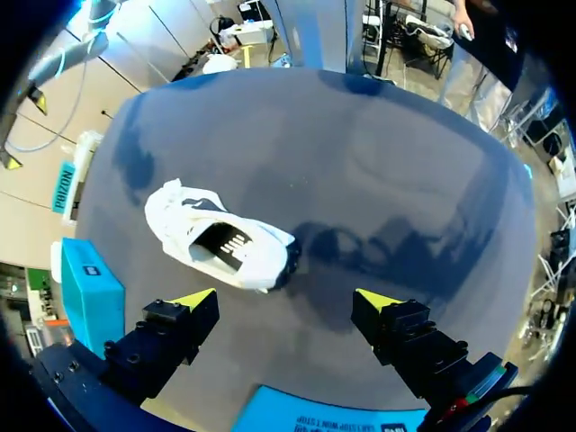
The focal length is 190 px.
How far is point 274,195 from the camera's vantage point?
0.961 ft

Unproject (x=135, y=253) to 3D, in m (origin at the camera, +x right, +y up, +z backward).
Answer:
(-0.360, -0.078, -0.344)

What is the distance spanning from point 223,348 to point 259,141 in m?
0.375

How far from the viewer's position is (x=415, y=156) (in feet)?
0.842

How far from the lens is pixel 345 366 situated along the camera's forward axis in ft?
0.735

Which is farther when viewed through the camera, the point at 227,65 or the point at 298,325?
the point at 227,65

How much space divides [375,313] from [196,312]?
0.276 feet

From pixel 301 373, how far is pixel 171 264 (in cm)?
30.8

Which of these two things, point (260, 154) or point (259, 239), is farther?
point (260, 154)

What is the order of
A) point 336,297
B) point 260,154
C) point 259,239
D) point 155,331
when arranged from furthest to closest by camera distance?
1. point 260,154
2. point 336,297
3. point 259,239
4. point 155,331

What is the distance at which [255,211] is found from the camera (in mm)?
295

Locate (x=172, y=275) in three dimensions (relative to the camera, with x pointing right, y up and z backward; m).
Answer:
(-0.221, -0.107, -0.311)

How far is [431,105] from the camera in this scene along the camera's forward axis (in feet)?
0.857

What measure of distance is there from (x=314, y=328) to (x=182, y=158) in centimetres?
40.7

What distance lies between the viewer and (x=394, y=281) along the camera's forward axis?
235 millimetres

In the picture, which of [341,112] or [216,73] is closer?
[341,112]

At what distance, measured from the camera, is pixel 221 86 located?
37.0cm

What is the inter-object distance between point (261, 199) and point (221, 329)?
233 mm

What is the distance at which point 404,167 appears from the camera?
0.846 ft

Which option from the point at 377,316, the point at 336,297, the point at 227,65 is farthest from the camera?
the point at 227,65

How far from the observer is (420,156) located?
10.01 inches

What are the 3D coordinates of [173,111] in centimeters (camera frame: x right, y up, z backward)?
(-31.5, 30.4, -39.6)

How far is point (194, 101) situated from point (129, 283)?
49.6 centimetres
